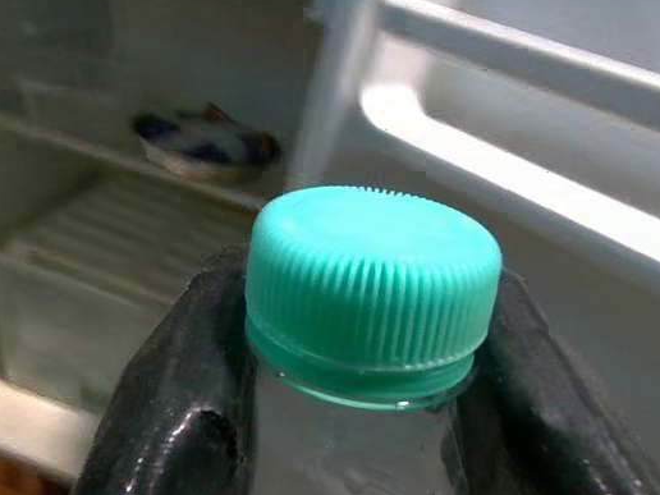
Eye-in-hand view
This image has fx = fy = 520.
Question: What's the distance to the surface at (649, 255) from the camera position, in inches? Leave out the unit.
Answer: 6.3

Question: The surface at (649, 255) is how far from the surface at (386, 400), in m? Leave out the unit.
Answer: 0.135

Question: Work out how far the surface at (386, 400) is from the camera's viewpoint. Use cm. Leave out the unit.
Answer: 6.2

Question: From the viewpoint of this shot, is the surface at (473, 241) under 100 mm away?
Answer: yes

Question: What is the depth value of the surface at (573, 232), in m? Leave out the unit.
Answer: 0.174

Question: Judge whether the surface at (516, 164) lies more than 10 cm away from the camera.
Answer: yes

